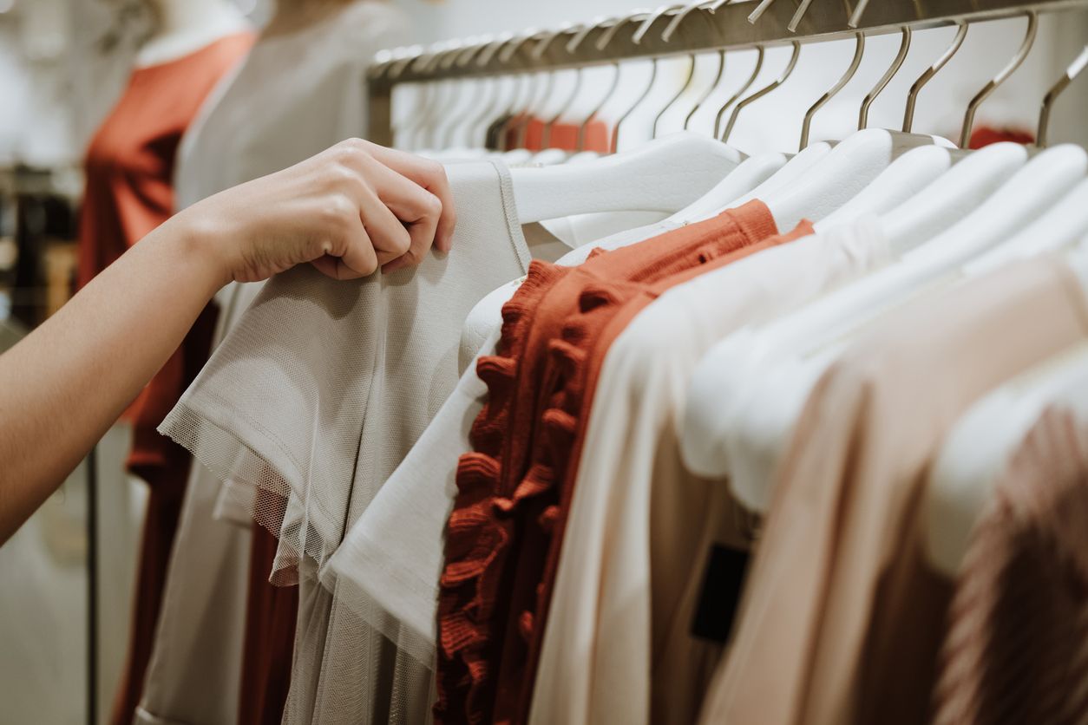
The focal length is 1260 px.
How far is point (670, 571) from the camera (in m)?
0.54
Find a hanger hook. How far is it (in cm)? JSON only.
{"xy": [999, 78], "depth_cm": 64.9}
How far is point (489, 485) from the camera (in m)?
0.58
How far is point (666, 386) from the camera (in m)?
0.51
